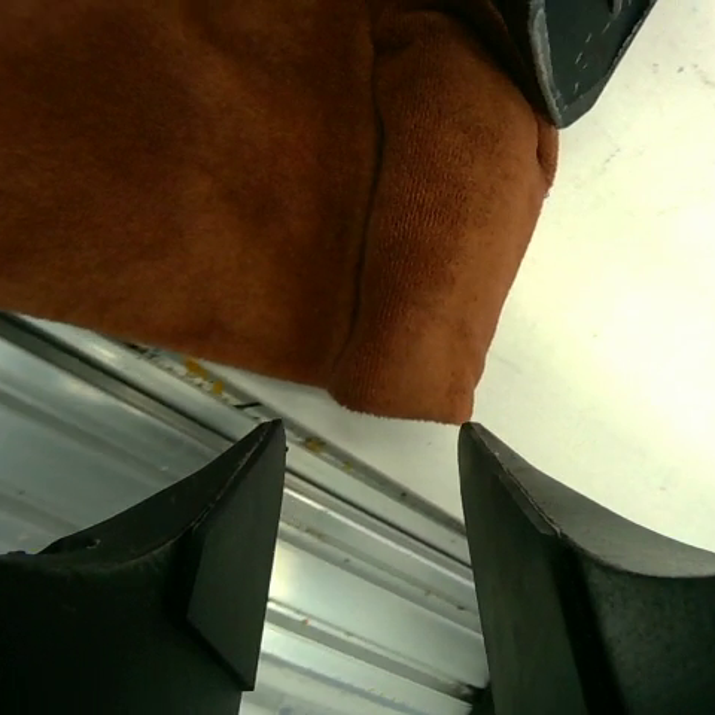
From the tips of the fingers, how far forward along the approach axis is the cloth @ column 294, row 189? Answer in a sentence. The remaining forward travel before the fingers are even with the cloth is 0.078 m.
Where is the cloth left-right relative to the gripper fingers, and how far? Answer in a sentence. Compared with the fingertips, the cloth sits off to the side by 0.025 m left.
